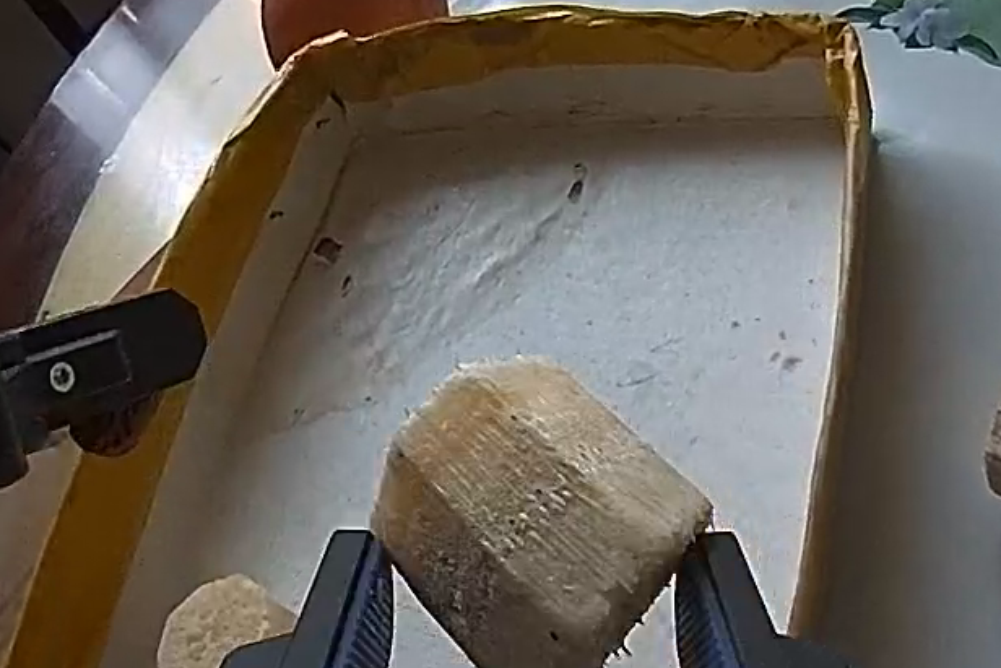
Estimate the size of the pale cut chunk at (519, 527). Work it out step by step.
Actual span ≈ 3.3 cm
Edges: (434, 617), (620, 421)
Span in the image = √((620 − 434)² + (617 − 421)²) = 270 px
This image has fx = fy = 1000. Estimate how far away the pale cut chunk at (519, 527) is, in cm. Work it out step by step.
Depth = focal length × actual span / span in the image = 1000 × 3.3 / 270 = 12.2 cm
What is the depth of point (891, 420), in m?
0.23
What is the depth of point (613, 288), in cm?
28.1
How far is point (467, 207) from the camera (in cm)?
31.7
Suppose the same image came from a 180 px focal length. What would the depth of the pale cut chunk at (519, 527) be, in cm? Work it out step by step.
Depth = focal length × actual span / span in the image = 180 × 3.3 / 270 = 2.2 cm
